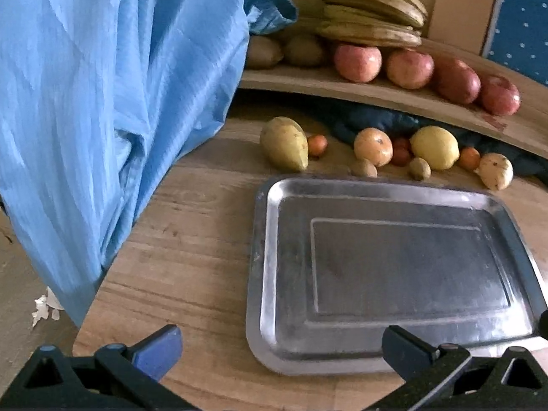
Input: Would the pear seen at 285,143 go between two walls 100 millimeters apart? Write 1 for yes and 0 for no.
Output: 1
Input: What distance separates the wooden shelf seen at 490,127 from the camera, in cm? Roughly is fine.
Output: Around 32 centimeters
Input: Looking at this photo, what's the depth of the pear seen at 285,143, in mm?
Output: Around 315 millimeters
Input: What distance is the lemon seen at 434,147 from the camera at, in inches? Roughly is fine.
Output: Around 13 inches
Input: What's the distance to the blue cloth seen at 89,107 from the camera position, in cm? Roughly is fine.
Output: Around 19 centimeters
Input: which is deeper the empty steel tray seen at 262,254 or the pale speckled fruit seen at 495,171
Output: The pale speckled fruit
